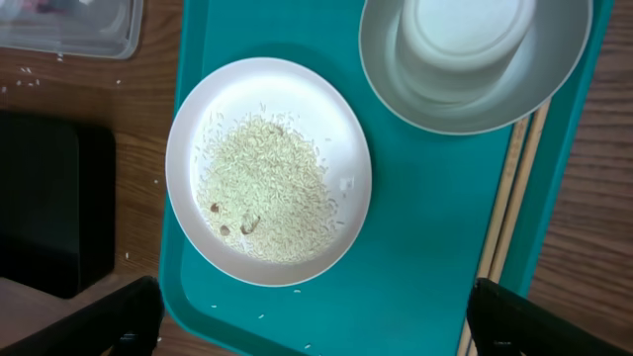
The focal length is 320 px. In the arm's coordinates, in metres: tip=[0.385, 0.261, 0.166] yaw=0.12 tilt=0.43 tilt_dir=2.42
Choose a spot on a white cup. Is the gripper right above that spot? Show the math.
White cup: at (460, 30)
Spot straight below the gripper: (376, 198)
Error right in the picture ≈ 0.046 m
Error up in the picture ≈ 0.097 m
Picture right, in the arm's axes = (cos(yaw), sin(yaw)) = (cos(0.12), sin(0.12)) = (0.993, 0.120)
Picture up, in the arm's axes = (-sin(yaw), cos(yaw)) = (-0.120, 0.993)
Move = error right × picture right + error up × picture up = 0.046 × (0.993, 0.120) + 0.097 × (-0.120, 0.993) = (0.034, 0.102) m
Goal = tip + move = (0.385, 0.261) + (0.034, 0.102) = (0.419, 0.363) m
Length of the move = √(0.034² + 0.102²) = 0.108 m
Lined up (within 0.02 m)? 0.108 ≥ 0.02, so no
